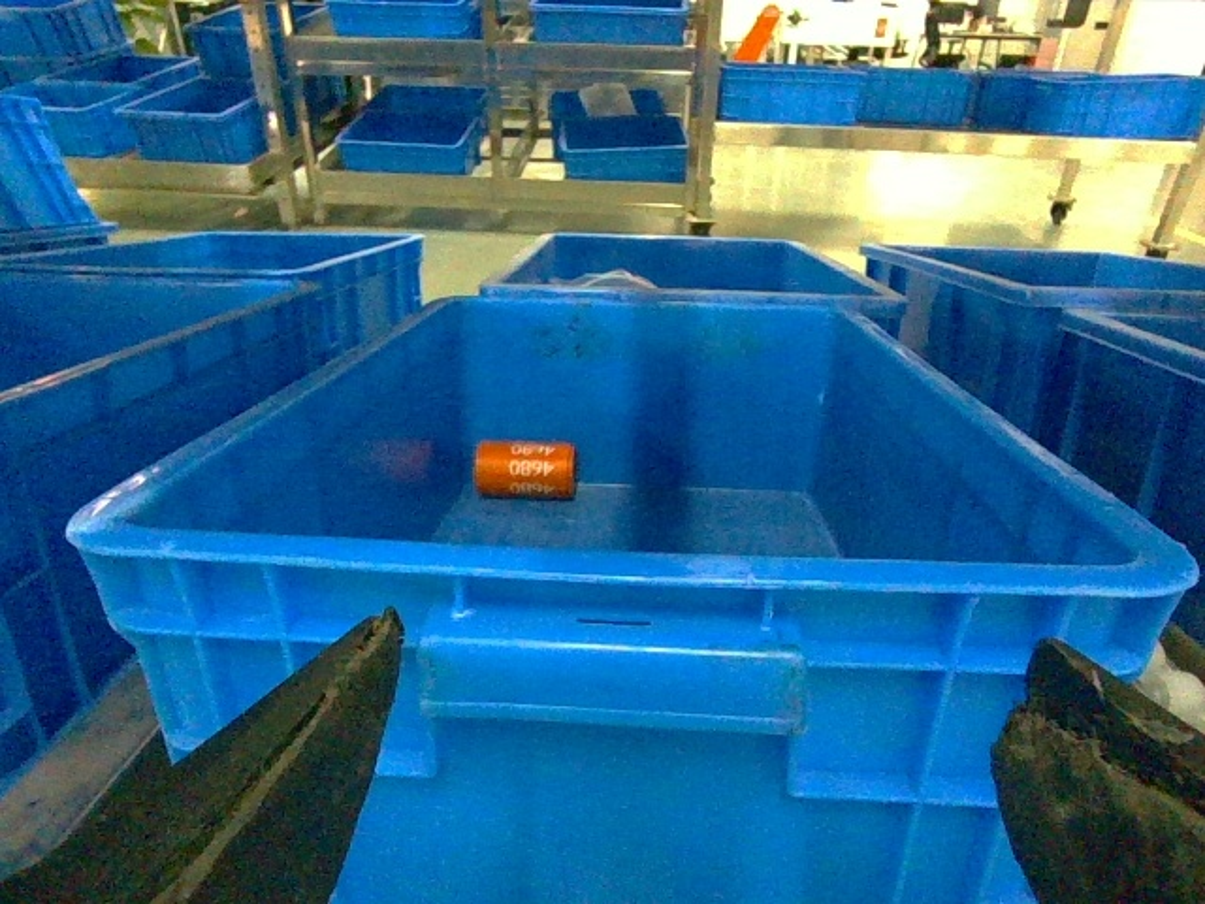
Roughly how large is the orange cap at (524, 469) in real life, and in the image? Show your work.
Actual size ≈ 8.1 cm
Opposite edges: (473, 468), (575, 471)
Size in the image = √((575 - 473)² + (471 - 468)²) = 102 px
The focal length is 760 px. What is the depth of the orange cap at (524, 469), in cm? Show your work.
Distance = focal length × actual size / size in the image = 760 × 8.1 / 102 = 60.4 cm
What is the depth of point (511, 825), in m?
0.245
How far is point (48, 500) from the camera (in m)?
0.342
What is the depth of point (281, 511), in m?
0.326
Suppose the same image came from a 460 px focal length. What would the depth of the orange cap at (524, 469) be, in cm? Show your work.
Distance = focal length × actual size / size in the image = 460 × 8.1 / 102 = 36.5 cm
